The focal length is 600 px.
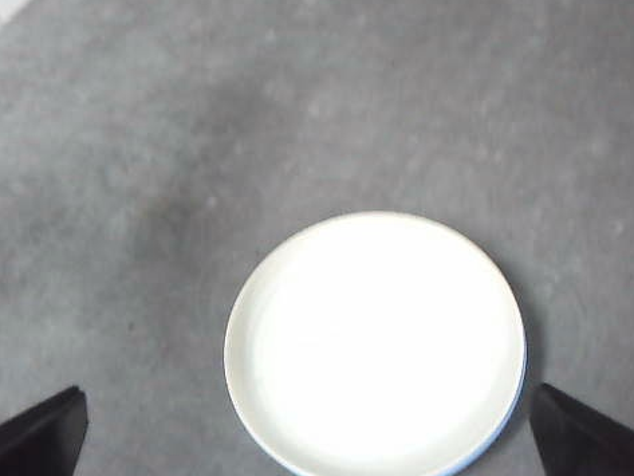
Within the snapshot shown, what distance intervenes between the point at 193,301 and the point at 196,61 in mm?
302

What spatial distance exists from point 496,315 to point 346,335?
0.106m

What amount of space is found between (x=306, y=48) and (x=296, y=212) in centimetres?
20.8

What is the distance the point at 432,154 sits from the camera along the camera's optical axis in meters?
0.520

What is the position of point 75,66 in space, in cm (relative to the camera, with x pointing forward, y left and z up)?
(71.9, 28.4, 20.2)

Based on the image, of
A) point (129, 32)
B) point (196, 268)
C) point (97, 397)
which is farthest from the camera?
point (129, 32)

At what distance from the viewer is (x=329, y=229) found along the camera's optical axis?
477 mm

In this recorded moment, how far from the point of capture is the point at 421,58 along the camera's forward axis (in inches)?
23.03

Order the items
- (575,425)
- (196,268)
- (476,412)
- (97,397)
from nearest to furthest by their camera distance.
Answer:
(575,425) < (476,412) < (97,397) < (196,268)

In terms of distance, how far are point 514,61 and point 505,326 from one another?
0.870ft

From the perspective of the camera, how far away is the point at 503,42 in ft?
1.869

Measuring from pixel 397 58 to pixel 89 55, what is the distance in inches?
14.73

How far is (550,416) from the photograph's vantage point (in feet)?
0.371

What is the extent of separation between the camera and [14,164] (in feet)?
2.128

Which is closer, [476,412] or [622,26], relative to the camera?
[476,412]

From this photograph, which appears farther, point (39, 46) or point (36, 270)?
point (39, 46)

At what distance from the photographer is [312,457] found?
0.394 meters

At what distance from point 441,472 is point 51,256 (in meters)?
0.399

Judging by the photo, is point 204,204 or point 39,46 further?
point 39,46

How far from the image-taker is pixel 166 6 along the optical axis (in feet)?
2.430

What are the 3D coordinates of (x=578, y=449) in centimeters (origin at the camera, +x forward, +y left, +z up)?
(10.2, -4.4, -3.6)

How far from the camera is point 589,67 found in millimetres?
529

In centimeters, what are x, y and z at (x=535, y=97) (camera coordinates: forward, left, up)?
(52.6, -18.6, 12.0)
